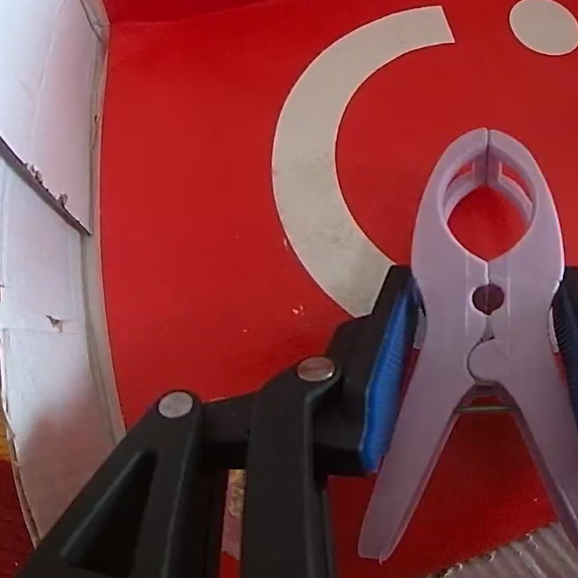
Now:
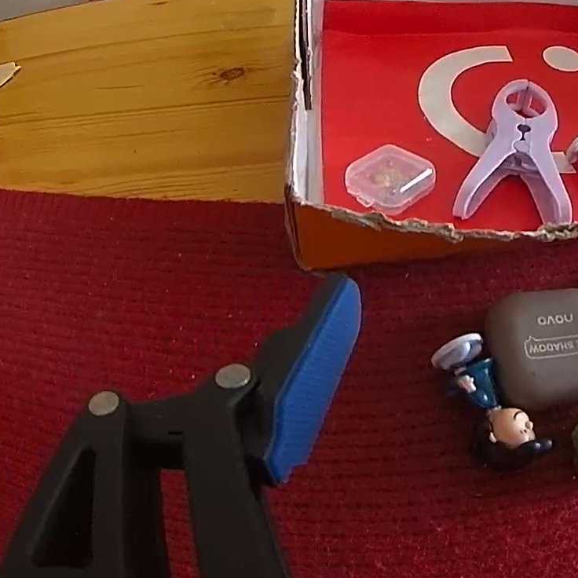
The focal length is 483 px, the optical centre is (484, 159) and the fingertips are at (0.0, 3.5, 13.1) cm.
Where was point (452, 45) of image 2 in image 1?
[343, 18]
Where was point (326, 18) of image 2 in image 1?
[105, 8]
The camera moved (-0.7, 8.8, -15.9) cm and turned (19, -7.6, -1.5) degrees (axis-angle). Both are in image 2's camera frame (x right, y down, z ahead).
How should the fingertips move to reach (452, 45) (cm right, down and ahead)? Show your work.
Same point in image 1: (343, 18)
Lens distortion: significant, but it mostly cancels in the depth
With the camera's turn undone = (343, 18) rotated by (-19, 7.6, 1.5) degrees = (416, 181)
Shift in y = 181 - 45 = 136 px
Pixels from centre = 181 - 159 = 22 px
Depth = (focal length * move down - pixels from centre * move ahead) / shift = (483 * 8.8 - 22 * (-15.9)) / 136 = (4250.4 - (-349.8)) / 136 = 4600.2 / 136 = 33.8 cm
Right of the camera = (x - centre x) * depth / focal length = (452 - 484) * 33.8 / 483 = -2.2 cm
Down from the camera = (y - centre y) * depth / focal length = (45 - 159) * 33.8 / 483 = -8.0 cm
From the fingertips = (right, down, depth) - fingertips = (-2.2, -8.0, 33.8) - (0.0, 3.5, 13.1) = (-2.2, -11.5, 20.7) cm
Between the fingers? no
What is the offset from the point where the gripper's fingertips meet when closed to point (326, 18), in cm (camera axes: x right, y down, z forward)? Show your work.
Same point in image 1: (105, 8)
Lens distortion: too large to triangulate
Depth: about 32.0 cm
Right of the camera: about -11.2 cm
Down from the camera: about -10.0 cm
From the fingertips = (right, down, depth) - fingertips = (-11.2, -10.0, 32.0) - (0.0, 3.5, 13.1) = (-11.2, -13.5, 18.9) cm
Between the fingers? no
